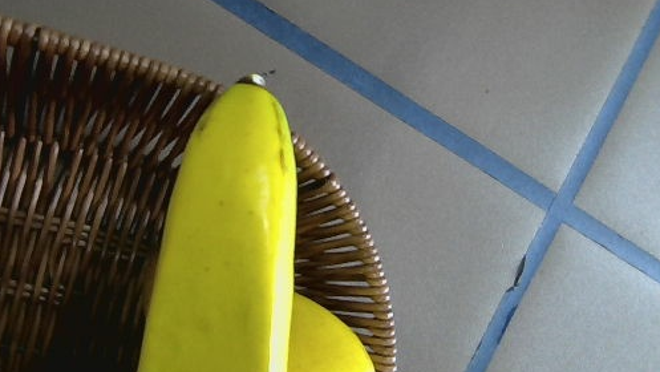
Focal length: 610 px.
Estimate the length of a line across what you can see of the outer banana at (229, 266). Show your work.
Physical span ≈ 3.6 cm
Edges: (159, 262), (292, 271)
Apparent span = sqrt((292 - 159)^2 + (271 - 262)^2) = 133 px
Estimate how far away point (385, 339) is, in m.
0.226
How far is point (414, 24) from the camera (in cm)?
26.6
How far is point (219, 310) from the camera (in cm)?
15.1
